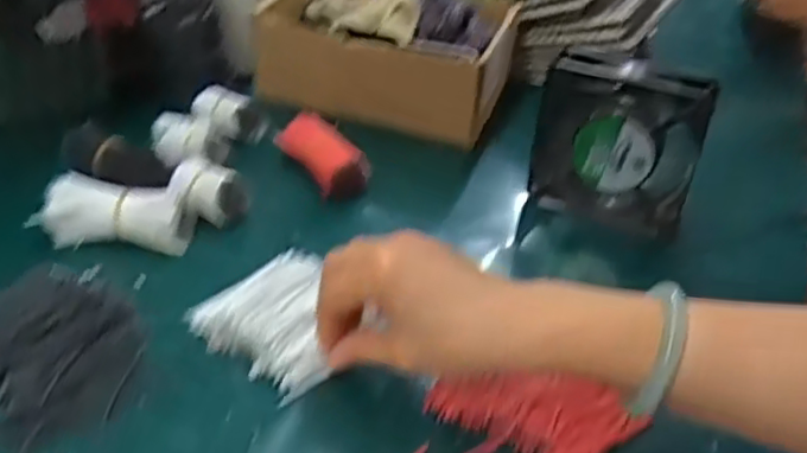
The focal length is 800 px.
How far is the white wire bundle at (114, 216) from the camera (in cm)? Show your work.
Edge pixels: (29, 218), (193, 229)
Actual size ≈ 11.2 cm
Size in the image = √((193 − 29)² + (229 − 218)²) = 164 px
Depth = focal length × actual size ÷ size in the image = 800 × 11.2 ÷ 164 = 54.6 cm
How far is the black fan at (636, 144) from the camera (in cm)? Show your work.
Edge pixels: (648, 59), (601, 224)
Actual size ≈ 12.8 cm
Size in the image = √((648 − 601)² + (224 − 59)²) = 172 px
Depth = focal length × actual size ÷ size in the image = 800 × 12.8 ÷ 172 = 59.5 cm
